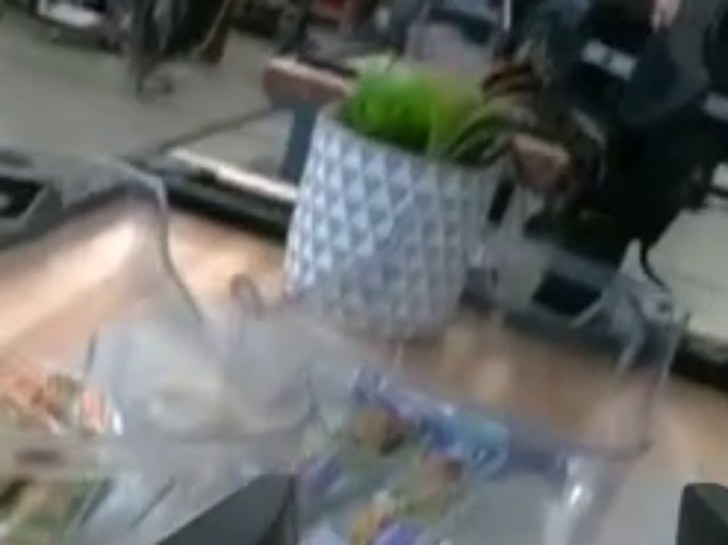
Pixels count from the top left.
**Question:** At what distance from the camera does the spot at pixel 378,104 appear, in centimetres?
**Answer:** 65.5 centimetres

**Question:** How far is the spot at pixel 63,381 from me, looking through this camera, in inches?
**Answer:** 17.4 inches

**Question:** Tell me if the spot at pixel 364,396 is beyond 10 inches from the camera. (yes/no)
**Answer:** Yes

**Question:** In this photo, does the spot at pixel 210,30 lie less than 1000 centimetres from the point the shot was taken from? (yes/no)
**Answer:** Yes

